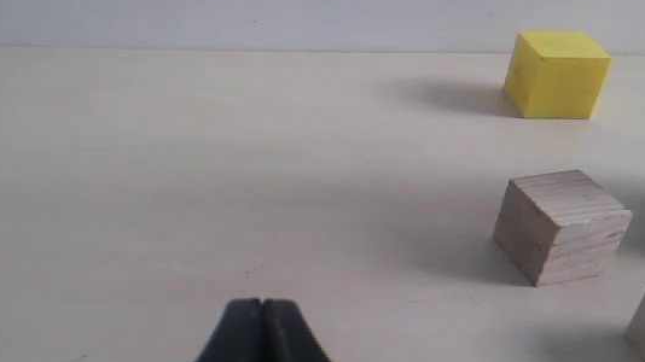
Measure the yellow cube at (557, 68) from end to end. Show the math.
Physical span ≈ 7.8 cm
Edges: (556, 117), (558, 31)
Span in the image = √((558 − 556)² + (117 − 31)²) = 86 px
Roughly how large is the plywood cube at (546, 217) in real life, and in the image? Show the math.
Physical span ≈ 7.7 cm
Edges: (508, 185), (605, 267)
Span in the image = √((605 − 508)² + (267 − 185)²) = 127 px
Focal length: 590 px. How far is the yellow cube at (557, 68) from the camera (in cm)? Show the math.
Depth = focal length × physical span / span in the image = 590 × 7.8 / 86 = 53.5 cm
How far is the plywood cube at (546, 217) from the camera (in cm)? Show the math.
Depth = focal length × physical span / span in the image = 590 × 7.7 / 127 = 35.8 cm
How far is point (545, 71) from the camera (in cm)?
50.9
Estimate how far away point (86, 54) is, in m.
0.65
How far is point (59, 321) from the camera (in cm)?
34.5
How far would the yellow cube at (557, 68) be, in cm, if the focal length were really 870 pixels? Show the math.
Depth = focal length × physical span / span in the image = 870 × 7.8 / 86 = 78.9 cm
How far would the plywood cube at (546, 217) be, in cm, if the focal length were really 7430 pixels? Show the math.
Depth = focal length × physical span / span in the image = 7430 × 7.7 / 127 = 450.5 cm
